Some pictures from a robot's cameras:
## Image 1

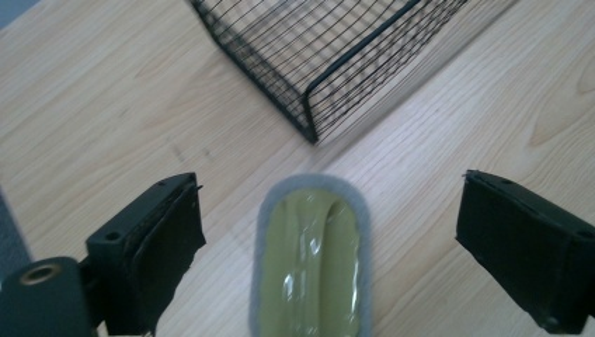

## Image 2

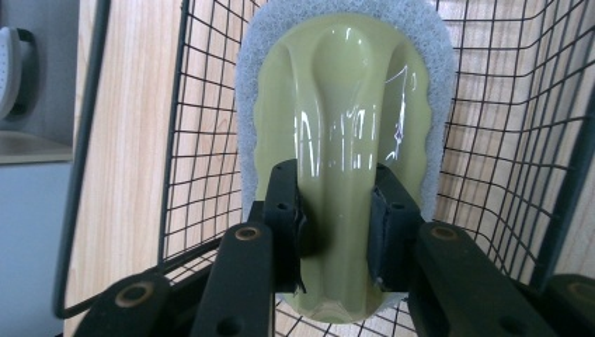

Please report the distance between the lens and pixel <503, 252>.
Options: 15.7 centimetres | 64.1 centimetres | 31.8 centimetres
15.7 centimetres
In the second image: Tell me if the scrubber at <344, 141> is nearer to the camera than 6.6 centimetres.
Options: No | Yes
No
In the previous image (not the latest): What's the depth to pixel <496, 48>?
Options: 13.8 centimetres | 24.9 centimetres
24.9 centimetres
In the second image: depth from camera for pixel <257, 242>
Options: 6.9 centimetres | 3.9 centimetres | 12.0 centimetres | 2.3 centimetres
6.9 centimetres
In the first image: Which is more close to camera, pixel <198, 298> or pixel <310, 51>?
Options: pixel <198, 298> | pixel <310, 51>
pixel <198, 298>
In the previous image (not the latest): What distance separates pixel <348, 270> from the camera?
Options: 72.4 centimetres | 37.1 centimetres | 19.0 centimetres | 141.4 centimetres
19.0 centimetres
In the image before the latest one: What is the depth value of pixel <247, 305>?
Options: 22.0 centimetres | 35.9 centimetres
22.0 centimetres
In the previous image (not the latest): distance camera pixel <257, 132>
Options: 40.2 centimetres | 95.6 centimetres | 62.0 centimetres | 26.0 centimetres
26.0 centimetres
